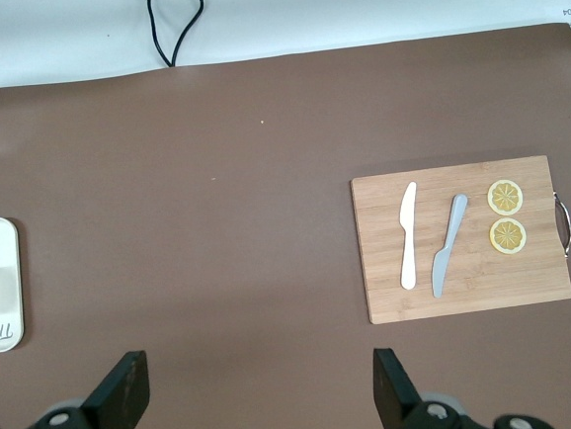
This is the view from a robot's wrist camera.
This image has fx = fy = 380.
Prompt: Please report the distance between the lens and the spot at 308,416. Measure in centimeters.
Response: Close to 60.7 cm.

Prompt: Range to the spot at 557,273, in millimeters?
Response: It's 612 mm away.

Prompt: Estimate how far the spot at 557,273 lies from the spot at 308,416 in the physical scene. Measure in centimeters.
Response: 46.4 cm or so.

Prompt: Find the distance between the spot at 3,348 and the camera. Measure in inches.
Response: I'd say 24.3 in.

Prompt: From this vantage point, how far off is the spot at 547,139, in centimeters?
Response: 64.7 cm.

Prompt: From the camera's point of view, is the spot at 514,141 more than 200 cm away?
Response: no

